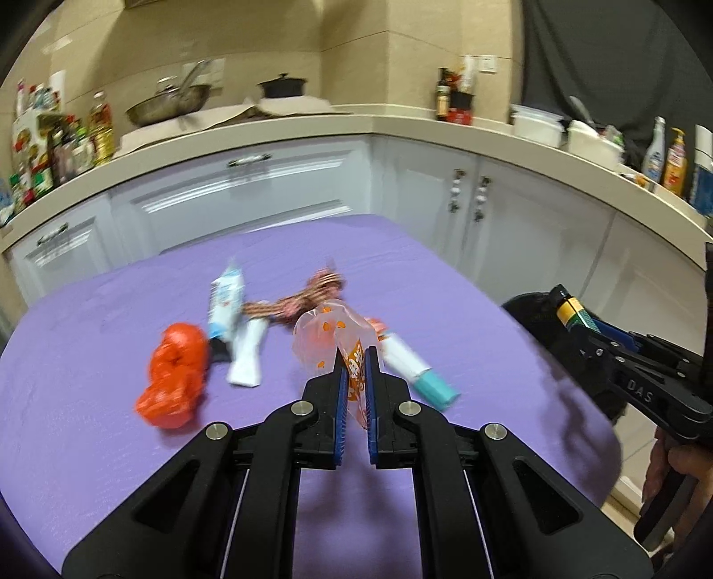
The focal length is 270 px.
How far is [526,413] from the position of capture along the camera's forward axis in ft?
0.573

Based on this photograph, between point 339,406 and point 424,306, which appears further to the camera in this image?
point 424,306

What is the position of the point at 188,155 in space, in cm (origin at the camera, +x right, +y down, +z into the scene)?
(-41.5, -32.6, 52.2)

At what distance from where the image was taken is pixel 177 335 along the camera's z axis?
18.0 cm

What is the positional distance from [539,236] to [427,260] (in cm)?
35.8

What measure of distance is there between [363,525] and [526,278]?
63.1cm

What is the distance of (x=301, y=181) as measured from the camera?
0.764m

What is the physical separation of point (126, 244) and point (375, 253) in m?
0.658

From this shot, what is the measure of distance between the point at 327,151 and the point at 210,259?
1.869 ft

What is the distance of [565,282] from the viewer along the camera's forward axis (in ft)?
1.601

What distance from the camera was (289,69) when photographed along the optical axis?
97.1 centimetres

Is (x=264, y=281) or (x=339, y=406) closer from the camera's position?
(x=339, y=406)

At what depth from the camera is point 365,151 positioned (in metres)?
0.839

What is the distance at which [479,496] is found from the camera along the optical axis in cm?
5.2

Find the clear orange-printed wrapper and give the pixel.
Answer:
[332, 341]

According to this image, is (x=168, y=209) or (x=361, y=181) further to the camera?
(x=361, y=181)

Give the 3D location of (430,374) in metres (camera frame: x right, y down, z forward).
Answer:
(0.054, 0.065, 0.194)

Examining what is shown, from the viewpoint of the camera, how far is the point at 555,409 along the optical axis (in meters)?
0.172
